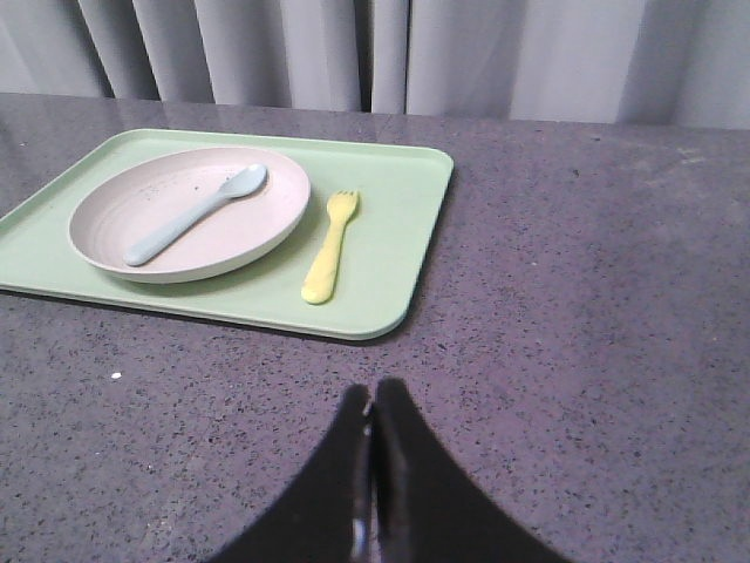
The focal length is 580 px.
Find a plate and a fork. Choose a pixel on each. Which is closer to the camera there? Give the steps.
Plate: at (155, 190), depth: about 54.6 cm
Fork: at (319, 284), depth: about 42.3 cm
Depths: 42.3 < 54.6
Closer: fork
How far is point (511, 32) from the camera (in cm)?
61.7
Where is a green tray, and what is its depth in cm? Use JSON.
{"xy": [400, 181], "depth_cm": 54.7}
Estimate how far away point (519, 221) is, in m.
0.487
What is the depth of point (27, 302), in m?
0.442
